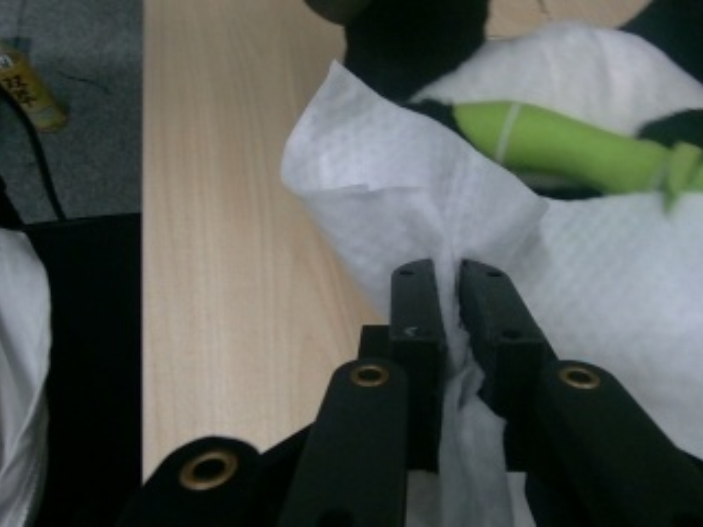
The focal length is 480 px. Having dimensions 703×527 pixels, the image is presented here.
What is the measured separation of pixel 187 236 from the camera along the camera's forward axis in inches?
9.17

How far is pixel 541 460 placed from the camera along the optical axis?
0.065 m

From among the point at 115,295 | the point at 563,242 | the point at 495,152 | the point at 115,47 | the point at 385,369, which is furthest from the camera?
the point at 115,47

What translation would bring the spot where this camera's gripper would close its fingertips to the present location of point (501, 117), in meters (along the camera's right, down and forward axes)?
(0.025, -0.050, 0.028)

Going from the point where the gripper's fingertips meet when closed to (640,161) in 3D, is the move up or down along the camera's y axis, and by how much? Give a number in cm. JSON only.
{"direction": "up", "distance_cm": 3.6}

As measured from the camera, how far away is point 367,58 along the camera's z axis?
0.158 meters

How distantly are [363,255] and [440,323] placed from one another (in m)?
0.057

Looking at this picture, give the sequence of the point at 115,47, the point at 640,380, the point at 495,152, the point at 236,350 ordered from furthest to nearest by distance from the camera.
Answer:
the point at 115,47 > the point at 236,350 > the point at 495,152 > the point at 640,380

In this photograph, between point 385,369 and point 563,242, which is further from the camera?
point 563,242

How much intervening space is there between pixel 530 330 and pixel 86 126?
127.0 centimetres

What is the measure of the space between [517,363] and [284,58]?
10.53 inches

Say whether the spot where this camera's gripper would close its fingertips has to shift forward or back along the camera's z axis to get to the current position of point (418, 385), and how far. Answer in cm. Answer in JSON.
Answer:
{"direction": "back", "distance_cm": 3.5}

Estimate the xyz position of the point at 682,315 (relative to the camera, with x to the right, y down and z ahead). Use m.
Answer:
(0.072, 0.011, 0.097)

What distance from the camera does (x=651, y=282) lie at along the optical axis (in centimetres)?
10.3

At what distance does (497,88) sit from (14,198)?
1.162 meters

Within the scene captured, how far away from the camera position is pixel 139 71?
1219 mm

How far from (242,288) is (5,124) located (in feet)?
3.978

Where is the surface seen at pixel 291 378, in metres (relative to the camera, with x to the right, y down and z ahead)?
(-0.024, 0.048, 0.201)

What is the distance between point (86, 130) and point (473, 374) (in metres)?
1.252

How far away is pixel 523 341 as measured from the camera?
73mm

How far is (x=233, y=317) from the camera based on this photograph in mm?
214

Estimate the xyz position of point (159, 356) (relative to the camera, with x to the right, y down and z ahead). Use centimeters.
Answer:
(-7.9, 3.9, 20.5)

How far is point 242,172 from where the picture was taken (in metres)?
0.251

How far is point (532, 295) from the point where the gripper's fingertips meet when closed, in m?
0.028

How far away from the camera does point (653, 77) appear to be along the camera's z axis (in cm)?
14.1

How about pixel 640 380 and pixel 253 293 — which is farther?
pixel 253 293

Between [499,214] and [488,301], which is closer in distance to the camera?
[488,301]
